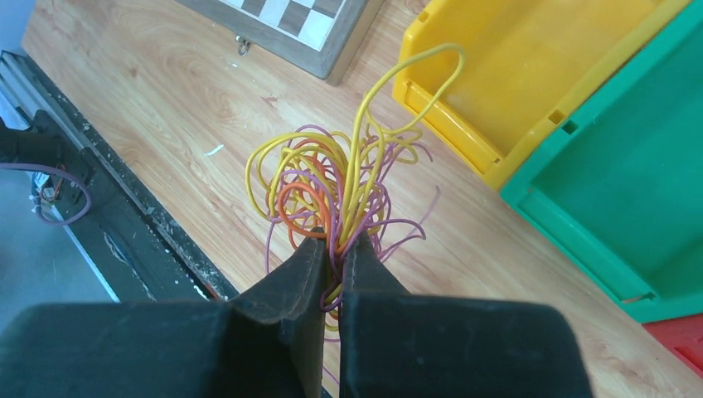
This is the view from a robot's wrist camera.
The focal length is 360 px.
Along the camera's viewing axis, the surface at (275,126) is 39.9 cm out.
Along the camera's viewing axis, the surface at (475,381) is 2.9 cm out.
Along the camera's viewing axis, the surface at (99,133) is 54.9 cm out.
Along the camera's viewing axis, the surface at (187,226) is 45.5 cm out.
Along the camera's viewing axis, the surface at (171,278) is 46.2 cm out.
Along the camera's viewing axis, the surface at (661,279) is 23.0 cm out.
